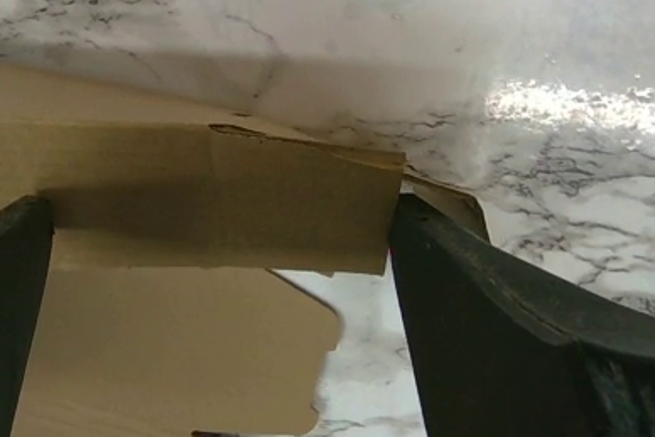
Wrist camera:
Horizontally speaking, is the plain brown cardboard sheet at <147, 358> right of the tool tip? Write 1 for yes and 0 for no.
0
